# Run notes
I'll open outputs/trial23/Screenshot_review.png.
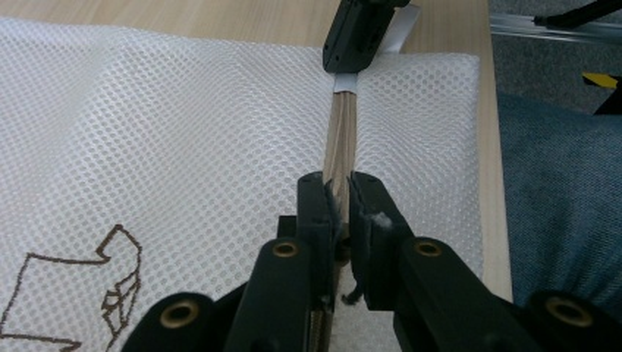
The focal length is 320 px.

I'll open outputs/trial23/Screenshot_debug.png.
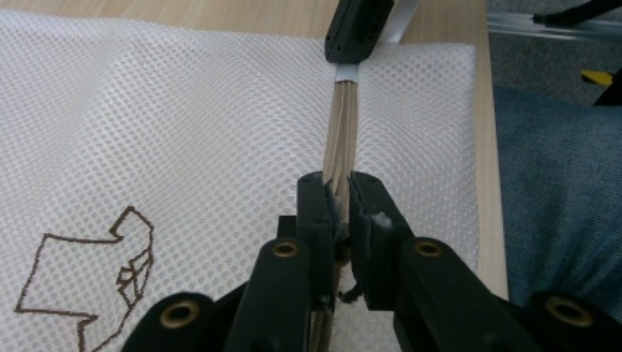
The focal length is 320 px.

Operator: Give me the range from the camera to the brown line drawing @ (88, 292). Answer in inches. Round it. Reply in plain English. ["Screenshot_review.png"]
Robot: About 5 in.
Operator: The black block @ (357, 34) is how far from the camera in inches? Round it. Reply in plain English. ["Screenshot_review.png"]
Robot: 6 in.
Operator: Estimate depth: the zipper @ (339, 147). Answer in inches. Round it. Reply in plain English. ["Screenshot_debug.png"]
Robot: Its depth is about 6 in.
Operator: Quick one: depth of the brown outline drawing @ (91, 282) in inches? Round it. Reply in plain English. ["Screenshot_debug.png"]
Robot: Roughly 6 in from the viewpoint.
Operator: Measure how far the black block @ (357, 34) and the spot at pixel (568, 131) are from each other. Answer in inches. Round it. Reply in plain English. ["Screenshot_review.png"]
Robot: 6 in or so.
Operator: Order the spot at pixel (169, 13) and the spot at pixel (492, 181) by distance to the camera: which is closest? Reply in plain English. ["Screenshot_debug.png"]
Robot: The spot at pixel (492, 181) is closest.
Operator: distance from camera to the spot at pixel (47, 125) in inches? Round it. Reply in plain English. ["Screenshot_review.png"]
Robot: Roughly 7 in.
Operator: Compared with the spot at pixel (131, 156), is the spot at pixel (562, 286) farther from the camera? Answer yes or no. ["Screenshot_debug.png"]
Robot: yes
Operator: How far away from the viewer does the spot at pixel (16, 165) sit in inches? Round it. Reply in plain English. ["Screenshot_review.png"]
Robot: The depth is 7 in.
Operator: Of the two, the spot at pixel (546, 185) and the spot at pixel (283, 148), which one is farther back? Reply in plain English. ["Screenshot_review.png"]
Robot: It would be the spot at pixel (546, 185).
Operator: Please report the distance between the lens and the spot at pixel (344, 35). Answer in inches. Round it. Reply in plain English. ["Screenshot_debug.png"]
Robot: Depth: 7 in.
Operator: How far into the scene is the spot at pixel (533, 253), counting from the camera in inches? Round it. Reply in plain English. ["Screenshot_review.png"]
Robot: Roughly 8 in from the viewpoint.
